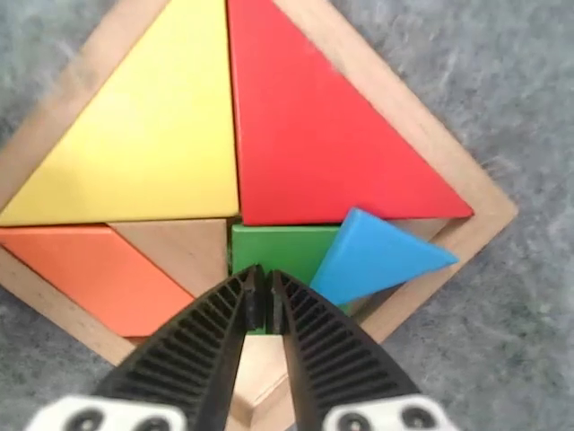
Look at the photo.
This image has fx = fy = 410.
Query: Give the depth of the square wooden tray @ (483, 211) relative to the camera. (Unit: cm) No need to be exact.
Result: It's about 12 cm away.
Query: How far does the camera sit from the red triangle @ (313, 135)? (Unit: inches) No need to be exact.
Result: Roughly 5 in from the viewpoint.
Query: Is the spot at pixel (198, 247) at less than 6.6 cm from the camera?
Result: Nope
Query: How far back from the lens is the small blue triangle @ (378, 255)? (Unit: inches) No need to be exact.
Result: About 5 in from the camera.
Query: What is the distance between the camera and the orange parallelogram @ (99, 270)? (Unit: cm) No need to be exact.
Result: Approximately 13 cm.
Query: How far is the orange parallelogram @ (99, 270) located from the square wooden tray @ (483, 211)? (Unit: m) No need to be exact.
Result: Approximately 0.12 m.
